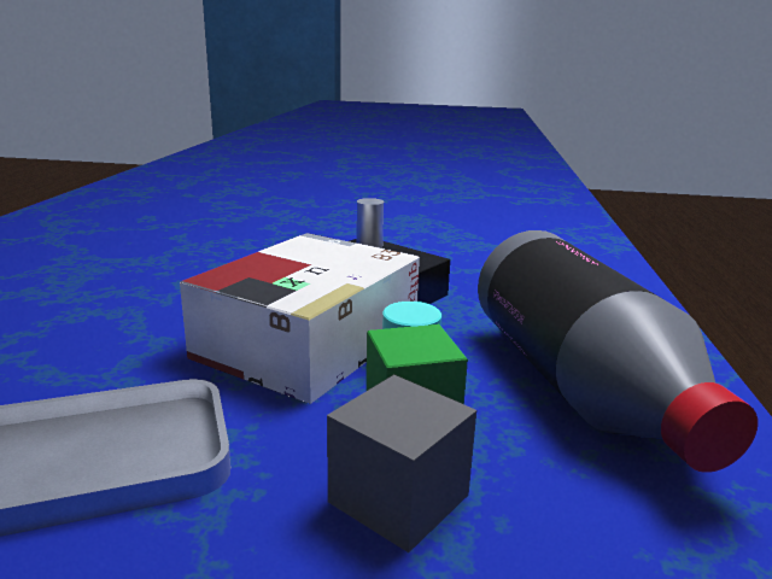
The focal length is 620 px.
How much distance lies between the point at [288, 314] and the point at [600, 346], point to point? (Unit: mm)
133 millimeters
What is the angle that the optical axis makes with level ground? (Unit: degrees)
22 degrees
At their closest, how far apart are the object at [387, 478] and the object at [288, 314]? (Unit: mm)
51 millimeters
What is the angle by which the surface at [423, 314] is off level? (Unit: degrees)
0 degrees
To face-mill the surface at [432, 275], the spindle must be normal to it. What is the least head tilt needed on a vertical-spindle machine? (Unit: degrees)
89 degrees
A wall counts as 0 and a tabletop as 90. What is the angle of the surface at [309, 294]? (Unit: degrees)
90 degrees
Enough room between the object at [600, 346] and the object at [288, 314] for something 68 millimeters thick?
no
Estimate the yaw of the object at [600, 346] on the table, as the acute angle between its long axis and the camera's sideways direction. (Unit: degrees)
76 degrees
